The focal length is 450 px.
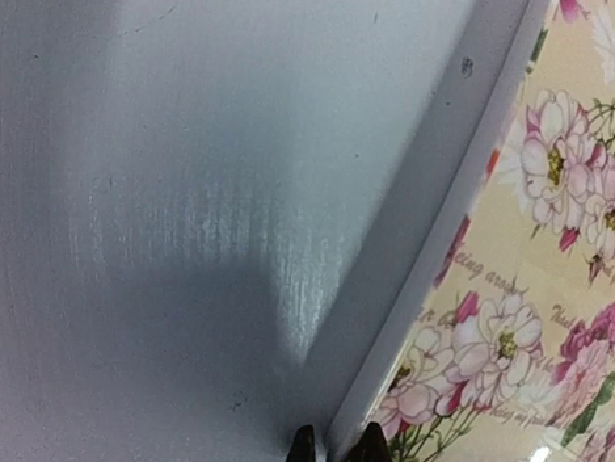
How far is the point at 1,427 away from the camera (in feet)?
0.23

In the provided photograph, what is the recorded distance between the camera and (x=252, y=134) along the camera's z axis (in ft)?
0.26

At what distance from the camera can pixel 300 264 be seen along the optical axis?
0.09 metres

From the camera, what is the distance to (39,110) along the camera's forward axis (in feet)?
0.21

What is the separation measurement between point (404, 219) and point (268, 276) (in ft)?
0.10

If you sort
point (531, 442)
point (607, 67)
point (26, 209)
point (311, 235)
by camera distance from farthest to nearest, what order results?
point (531, 442)
point (607, 67)
point (311, 235)
point (26, 209)

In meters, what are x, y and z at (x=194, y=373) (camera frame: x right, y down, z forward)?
(-0.022, 0.028, 0.083)

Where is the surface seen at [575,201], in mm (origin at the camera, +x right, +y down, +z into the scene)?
(78, -8, 114)

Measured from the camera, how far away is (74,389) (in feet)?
0.24

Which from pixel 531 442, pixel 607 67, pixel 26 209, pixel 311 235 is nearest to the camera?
pixel 26 209

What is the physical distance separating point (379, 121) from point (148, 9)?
4.9 cm

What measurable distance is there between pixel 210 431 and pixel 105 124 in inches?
2.51

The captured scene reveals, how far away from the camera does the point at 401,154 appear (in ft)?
0.29

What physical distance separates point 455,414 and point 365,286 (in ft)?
0.18

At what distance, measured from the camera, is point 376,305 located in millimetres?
95

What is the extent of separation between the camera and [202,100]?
73 mm

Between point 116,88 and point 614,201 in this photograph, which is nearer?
point 116,88

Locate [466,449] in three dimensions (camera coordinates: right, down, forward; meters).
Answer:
(0.048, 0.068, 0.121)

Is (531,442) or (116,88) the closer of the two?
(116,88)

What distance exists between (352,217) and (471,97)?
0.04 meters

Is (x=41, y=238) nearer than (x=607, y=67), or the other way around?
(x=41, y=238)

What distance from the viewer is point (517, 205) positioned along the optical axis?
0.10 metres

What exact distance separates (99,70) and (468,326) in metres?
0.10
